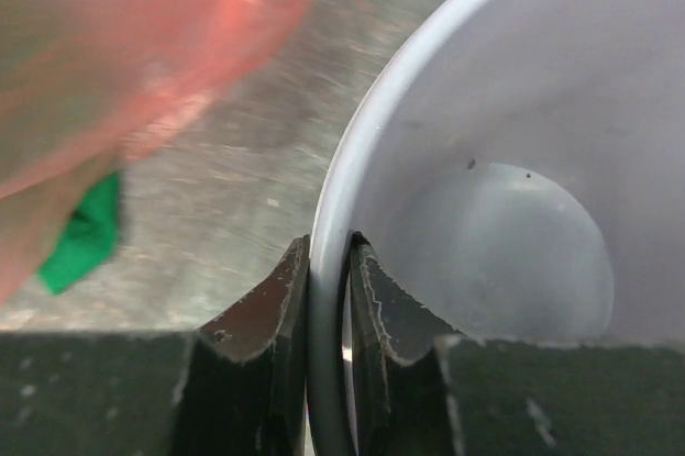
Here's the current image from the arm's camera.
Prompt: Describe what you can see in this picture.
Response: Dark gripper fingers are holding the rim of a whitish-grey round container above a mottled grey surface, with a translucent reddish sheet or bag and a bit of green material on the left.

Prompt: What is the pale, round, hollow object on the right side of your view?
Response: It is a container that looks like a bowl or bucket.

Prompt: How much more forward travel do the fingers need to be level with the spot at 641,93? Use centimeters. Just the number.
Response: 6.9

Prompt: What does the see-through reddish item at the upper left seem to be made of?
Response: Thin plastic

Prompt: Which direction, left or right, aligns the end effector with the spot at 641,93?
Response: right

